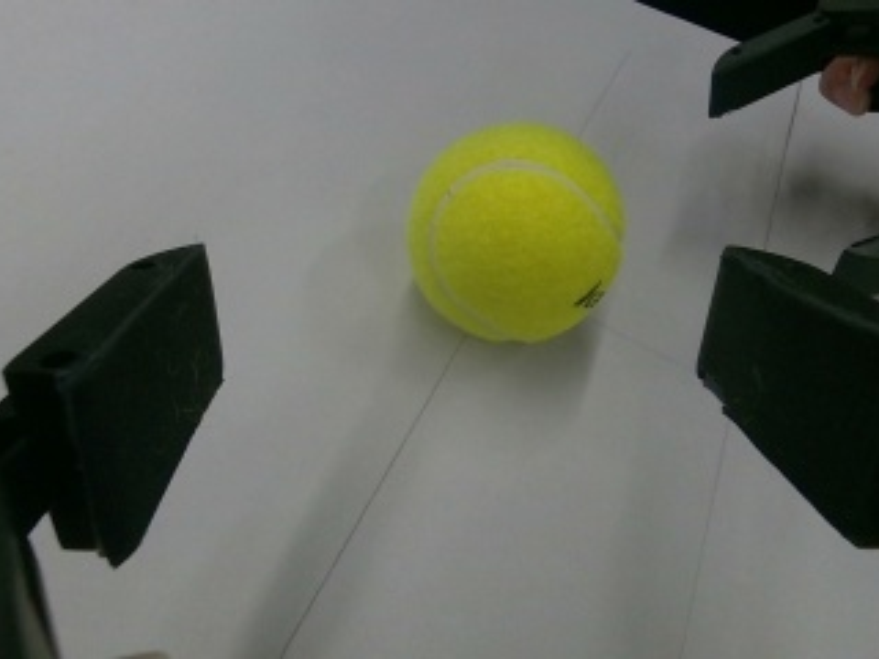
> Tell me how wide the ball is. (in centimeters) Reply in plain English.
About 6.0 cm across.
